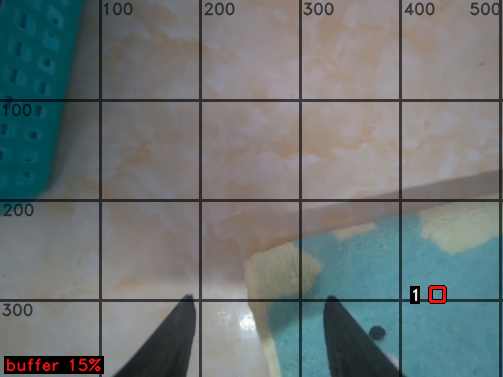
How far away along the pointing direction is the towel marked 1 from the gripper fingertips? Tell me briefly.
1.4 centimetres more.
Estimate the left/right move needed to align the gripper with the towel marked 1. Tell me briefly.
Looks like 9.6 centimetres to the right.
